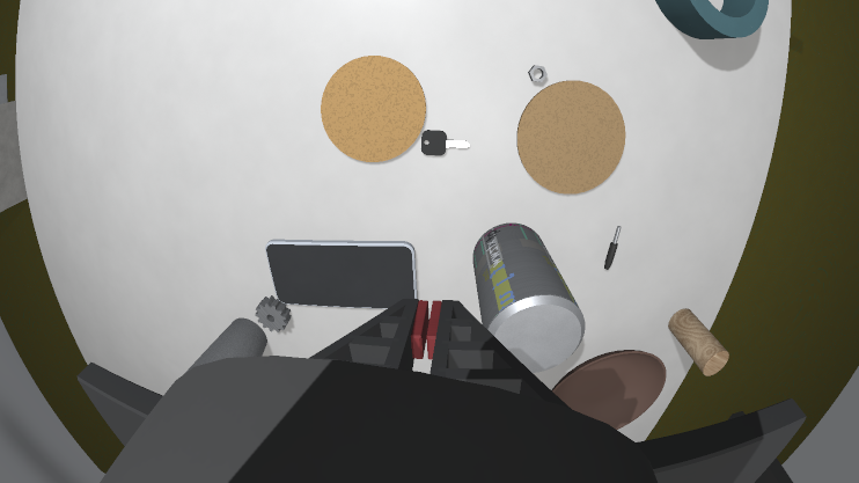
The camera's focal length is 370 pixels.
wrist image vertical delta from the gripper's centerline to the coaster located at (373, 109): 3.8 cm up
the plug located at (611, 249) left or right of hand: Right
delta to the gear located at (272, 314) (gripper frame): 19.2 cm to the left, 15.4 cm down and 19.1 cm forward
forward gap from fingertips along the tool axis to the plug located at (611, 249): 22.2 cm
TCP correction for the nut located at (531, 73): 5.7 cm to the right and 6.6 cm up
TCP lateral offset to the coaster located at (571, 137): 9.3 cm to the right
